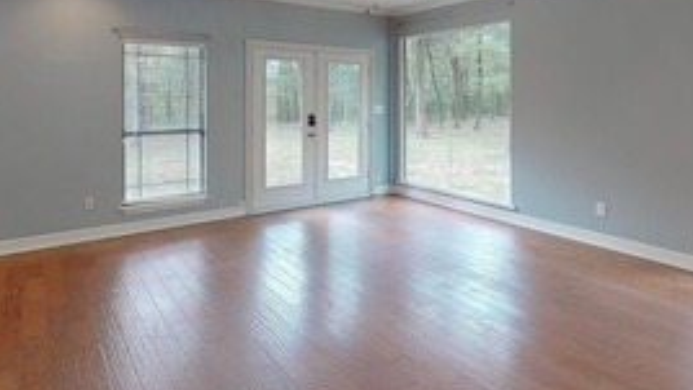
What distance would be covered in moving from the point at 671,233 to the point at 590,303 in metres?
1.33

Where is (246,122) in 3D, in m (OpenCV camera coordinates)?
(-1.14, -0.88, 5.75)

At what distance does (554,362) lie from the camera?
2.94 m

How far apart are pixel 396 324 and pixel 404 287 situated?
1.95 ft

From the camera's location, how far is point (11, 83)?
434 centimetres

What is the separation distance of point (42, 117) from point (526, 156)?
4.70m

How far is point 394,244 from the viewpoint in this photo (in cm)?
494

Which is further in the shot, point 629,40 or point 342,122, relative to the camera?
point 342,122

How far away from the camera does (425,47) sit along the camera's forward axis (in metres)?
6.52

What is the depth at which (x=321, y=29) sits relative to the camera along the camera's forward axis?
6.08 metres

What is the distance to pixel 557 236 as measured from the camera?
525 cm

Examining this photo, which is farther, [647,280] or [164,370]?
[647,280]

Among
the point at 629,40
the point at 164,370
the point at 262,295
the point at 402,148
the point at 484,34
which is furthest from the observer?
the point at 402,148

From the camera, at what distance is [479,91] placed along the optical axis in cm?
595

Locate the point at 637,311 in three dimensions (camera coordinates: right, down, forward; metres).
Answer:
(1.83, 0.67, 3.58)

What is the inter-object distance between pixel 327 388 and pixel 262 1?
4331 millimetres

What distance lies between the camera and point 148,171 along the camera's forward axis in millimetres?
5249

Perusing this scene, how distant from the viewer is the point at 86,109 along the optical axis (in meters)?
4.74

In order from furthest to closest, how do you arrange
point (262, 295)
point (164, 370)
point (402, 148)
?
point (402, 148) > point (262, 295) > point (164, 370)

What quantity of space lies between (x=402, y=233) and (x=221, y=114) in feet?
7.48

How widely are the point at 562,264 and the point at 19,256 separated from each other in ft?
14.8

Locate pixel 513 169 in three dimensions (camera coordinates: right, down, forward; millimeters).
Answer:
(1746, -355, 5614)

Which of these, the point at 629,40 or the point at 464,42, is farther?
the point at 464,42
